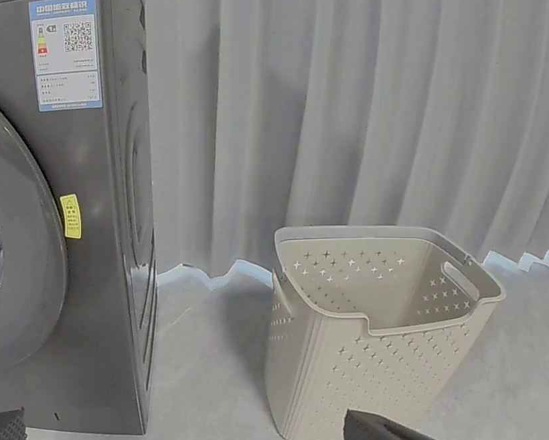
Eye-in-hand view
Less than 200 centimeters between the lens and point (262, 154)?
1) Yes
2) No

1

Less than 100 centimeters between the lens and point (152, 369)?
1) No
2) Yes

2

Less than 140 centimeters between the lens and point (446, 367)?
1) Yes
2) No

1

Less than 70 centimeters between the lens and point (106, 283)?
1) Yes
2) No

1

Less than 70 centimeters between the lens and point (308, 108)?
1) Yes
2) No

2

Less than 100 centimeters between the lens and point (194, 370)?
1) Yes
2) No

1

